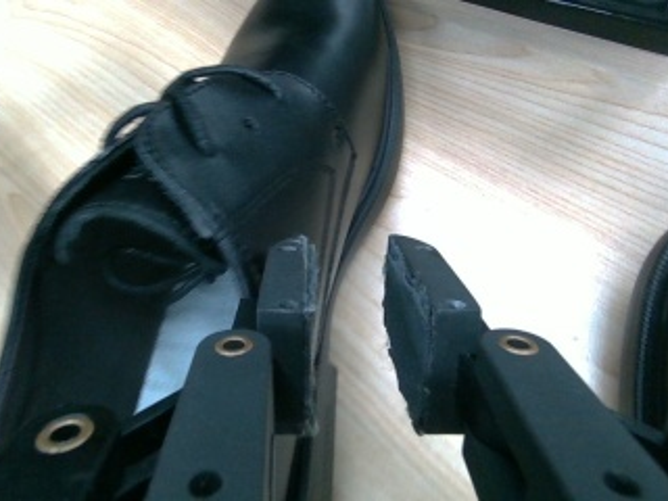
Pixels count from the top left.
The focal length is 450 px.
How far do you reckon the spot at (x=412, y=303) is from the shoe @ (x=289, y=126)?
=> Going straight from the spot at (x=412, y=303) to the shoe @ (x=289, y=126) covers 5.7 centimeters.
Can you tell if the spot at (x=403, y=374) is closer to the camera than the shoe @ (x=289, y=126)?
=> Yes.
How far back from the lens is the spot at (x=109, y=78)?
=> From the viewpoint of this photo, the spot at (x=109, y=78) is 29.3 centimeters away.
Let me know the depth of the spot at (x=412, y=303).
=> The spot at (x=412, y=303) sits 8.8 centimeters from the camera.
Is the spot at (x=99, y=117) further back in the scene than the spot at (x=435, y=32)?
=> Yes.
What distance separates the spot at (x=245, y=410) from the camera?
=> From the lens, the spot at (x=245, y=410) is about 5.8 centimeters away.
